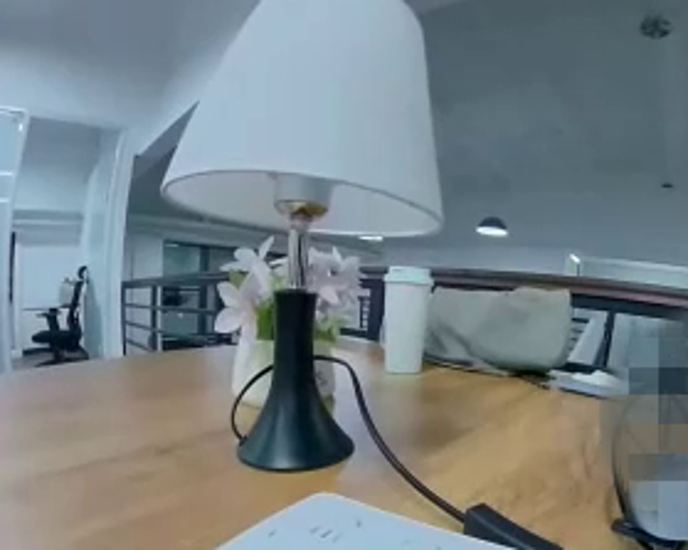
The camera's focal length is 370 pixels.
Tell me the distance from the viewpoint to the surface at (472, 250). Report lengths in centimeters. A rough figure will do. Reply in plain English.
The estimated depth of the surface at (472, 250) from the camera is 595 cm.

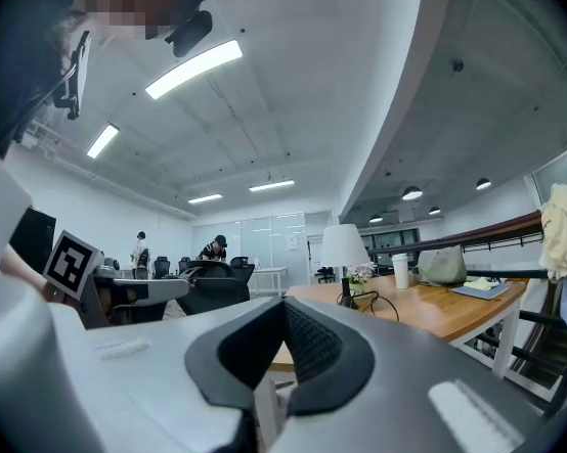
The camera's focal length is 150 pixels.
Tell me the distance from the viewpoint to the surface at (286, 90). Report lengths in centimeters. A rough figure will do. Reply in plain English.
The estimated depth of the surface at (286, 90) from the camera is 214 cm.

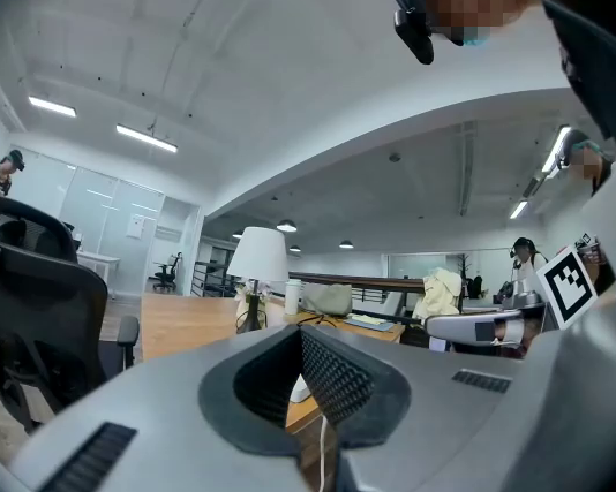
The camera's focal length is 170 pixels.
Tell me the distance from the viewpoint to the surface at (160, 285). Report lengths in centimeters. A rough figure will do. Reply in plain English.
The estimated depth of the surface at (160, 285) from the camera is 372 cm.

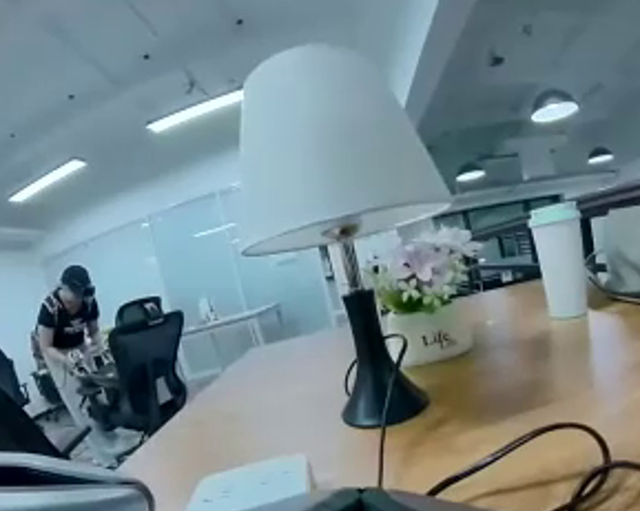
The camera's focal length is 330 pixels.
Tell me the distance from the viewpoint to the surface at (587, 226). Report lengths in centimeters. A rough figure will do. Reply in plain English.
The estimated depth of the surface at (587, 226) from the camera is 93 cm.

